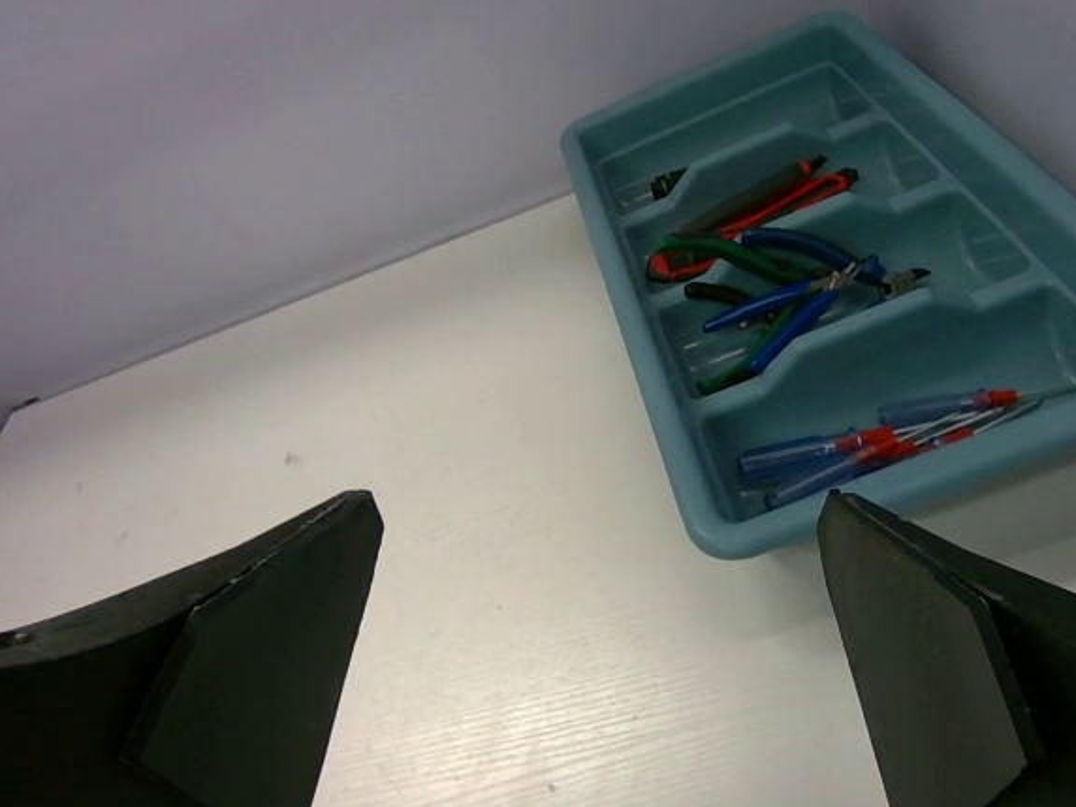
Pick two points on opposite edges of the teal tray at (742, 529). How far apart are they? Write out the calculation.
Real span ≈ 29.4 cm
Edge pixels: (629, 355), (1065, 188)
Span in the image = sqrt((1065 - 629)^2 + (355 - 188)^2) = 467 px
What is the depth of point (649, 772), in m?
0.426
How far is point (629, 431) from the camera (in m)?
0.587
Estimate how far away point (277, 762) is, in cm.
10.5
